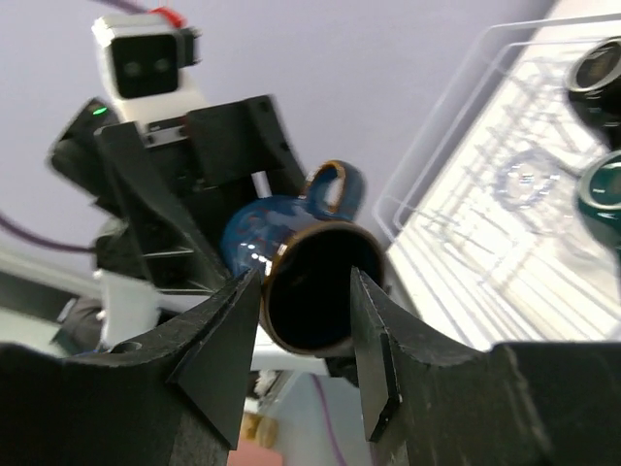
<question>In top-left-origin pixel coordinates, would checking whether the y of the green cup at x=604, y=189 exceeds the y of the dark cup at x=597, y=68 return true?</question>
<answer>Yes</answer>
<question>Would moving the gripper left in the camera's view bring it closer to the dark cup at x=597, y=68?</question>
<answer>No</answer>
